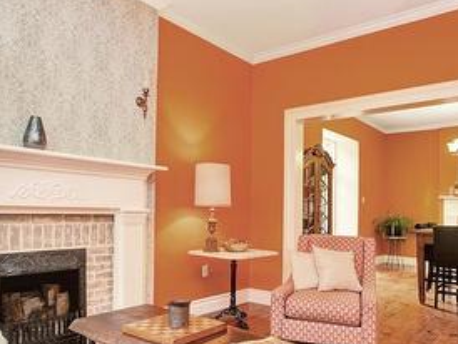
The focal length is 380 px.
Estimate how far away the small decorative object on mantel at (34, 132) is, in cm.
247.9
